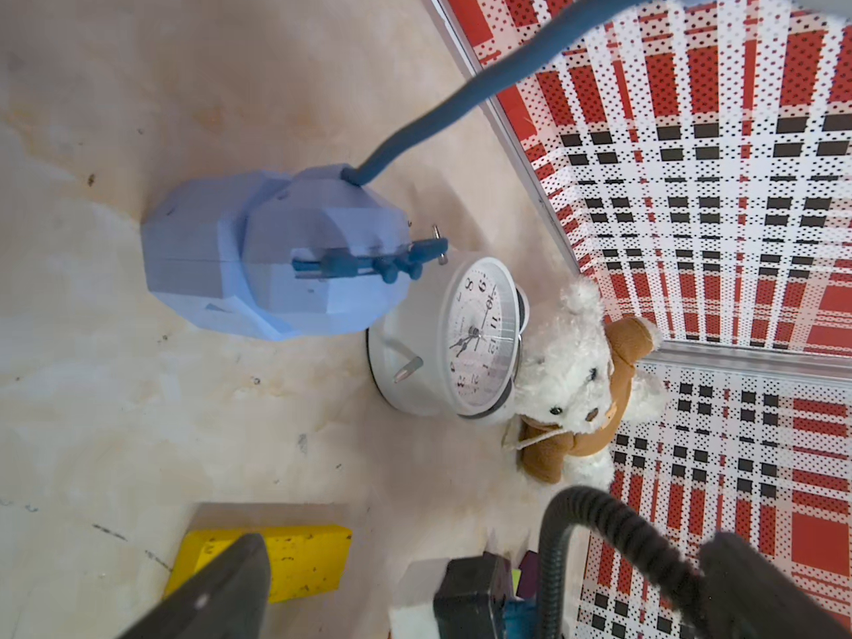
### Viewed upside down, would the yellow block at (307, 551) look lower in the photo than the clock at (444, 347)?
no

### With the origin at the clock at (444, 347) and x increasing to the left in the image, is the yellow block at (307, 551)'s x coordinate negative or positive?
positive

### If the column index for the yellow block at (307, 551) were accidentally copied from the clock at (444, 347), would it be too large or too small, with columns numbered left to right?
too large

